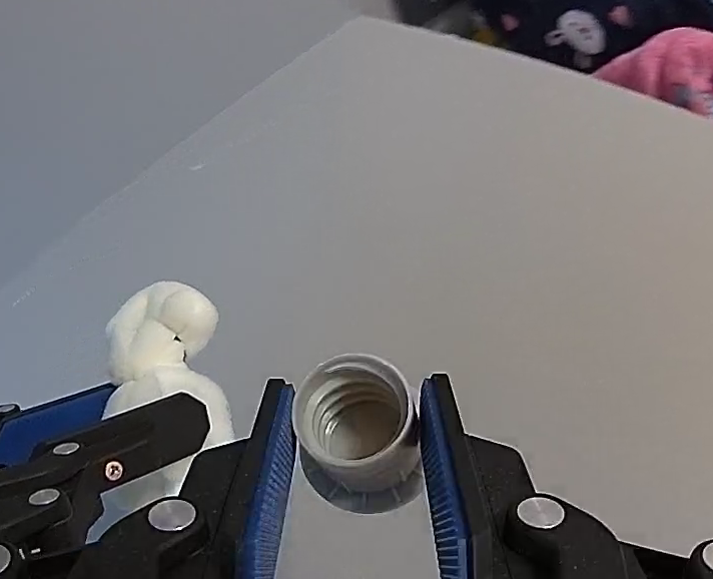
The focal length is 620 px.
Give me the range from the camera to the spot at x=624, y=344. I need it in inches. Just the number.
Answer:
9.4
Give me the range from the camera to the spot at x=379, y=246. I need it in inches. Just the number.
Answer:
13.1
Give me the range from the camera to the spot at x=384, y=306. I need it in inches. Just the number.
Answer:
12.0
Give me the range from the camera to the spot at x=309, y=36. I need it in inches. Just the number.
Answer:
20.6
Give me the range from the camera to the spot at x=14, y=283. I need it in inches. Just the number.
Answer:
18.6
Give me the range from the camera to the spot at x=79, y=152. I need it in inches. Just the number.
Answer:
18.1
